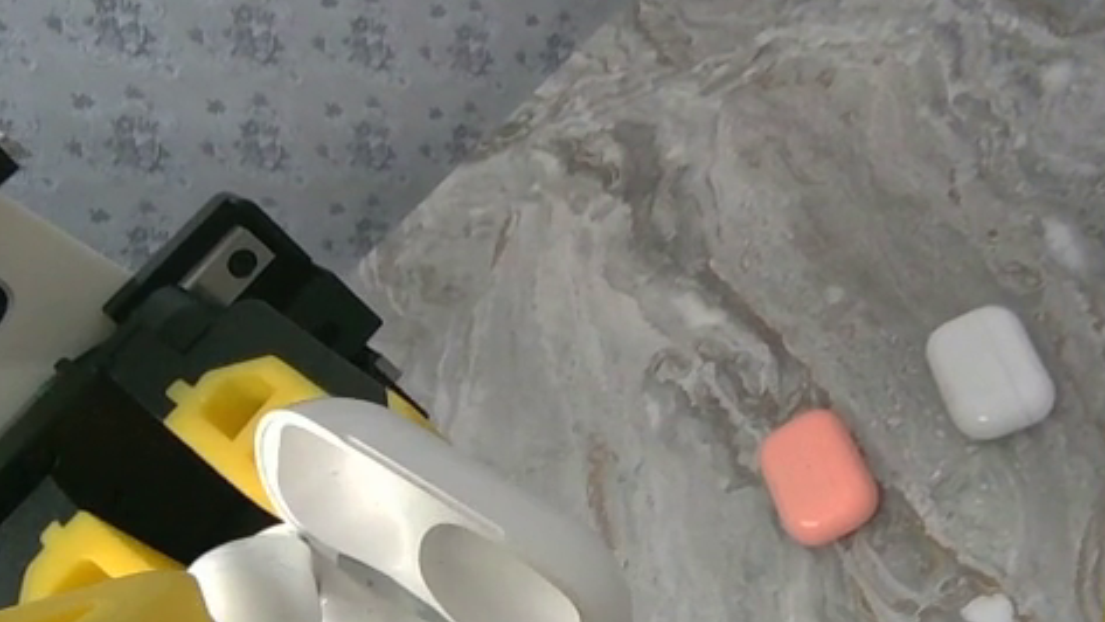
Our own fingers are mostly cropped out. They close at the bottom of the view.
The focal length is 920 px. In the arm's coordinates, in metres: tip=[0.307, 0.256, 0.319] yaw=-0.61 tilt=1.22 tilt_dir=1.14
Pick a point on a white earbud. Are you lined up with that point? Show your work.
White earbud: pixel (258, 581)
Going straight down, the gripper lands: below the image
Error right in the image ≈ -0.049 m
Error up in the image ≈ 0.009 m
Image right, in the arm's axes = (cos(yaw), sin(yaw)) = (cos(-0.61), sin(-0.61)) = (0.820, -0.573)
Image up, in the arm's axes = (-sin(yaw), cos(yaw)) = (0.573, 0.820)
Move = error right × image right + error up × image up = -0.049 × (0.820, -0.573) + 0.009 × (0.573, 0.820) = (-0.035, 0.035) m
Target = tip + move = (0.307, 0.256) + (-0.035, 0.035) = (0.272, 0.291) m
Distance to move = √((-0.035)² + 0.035²) = 0.049 m
Lined up (within 0.02 m)? 0.049 ≥ 0.02, so no
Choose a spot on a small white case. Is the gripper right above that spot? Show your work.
Small white case: pixel (996, 386)
Going straight down, the gripper lands: below the image
Error right in the image ≈ 0.025 m
Error up in the image ≈ 0.184 m
Image right, in the arm's axes = (cos(yaw), sin(yaw)) = (cos(-0.61), sin(-0.61)) = (0.820, -0.573)
Image up, in the arm's axes = (-sin(yaw), cos(yaw)) = (0.573, 0.820)
Move = error right × image right + error up × image up = 0.025 × (0.820, -0.573) + 0.184 × (0.573, 0.820) = (0.126, 0.137) m
Target = tip + move = (0.307, 0.256) + (0.126, 0.137) = (0.433, 0.393) m
Distance to move = √(0.126² + 0.137²) = 0.186 m
Lined up (within 0.02 m)? 0.186 ≥ 0.02, so no
